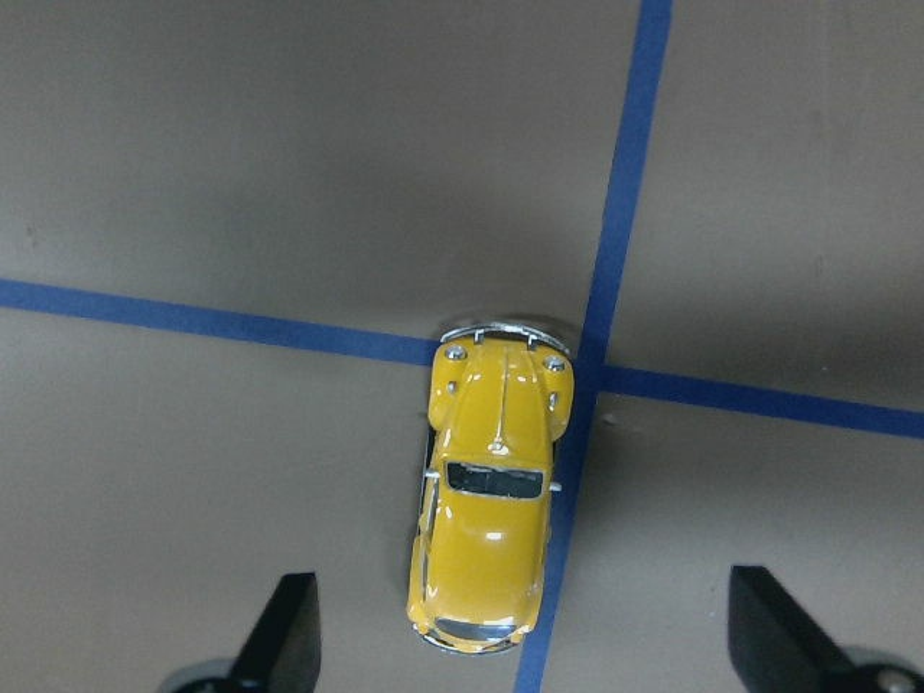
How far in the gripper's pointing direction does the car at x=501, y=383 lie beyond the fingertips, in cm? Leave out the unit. 5.7
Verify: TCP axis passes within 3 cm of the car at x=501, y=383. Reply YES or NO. NO
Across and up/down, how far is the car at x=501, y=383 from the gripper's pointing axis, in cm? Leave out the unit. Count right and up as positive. -0.2, 4.0
